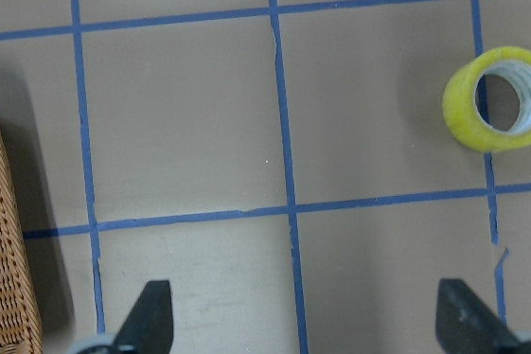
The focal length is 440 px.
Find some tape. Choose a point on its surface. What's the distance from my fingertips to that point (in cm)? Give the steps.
Where the fingertips would meet: pixel (303, 290), depth: about 15.9 cm
Tape: pixel (525, 71), depth: about 49.6 cm
Forward = object depth - fingertip depth = 49.6 - 15.9 = 33.7 cm
Right of the fingertips: about 27.4 cm
Down from the fingertips: about -16.4 cm
Total distance = sqrt(forward^2 + right^2 + down^2) = sqrt(33.7^2 + 27.4^2 + (-16.4)^2) = 46.4 cm
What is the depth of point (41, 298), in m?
0.533
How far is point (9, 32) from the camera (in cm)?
53.4
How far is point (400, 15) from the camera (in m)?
0.533
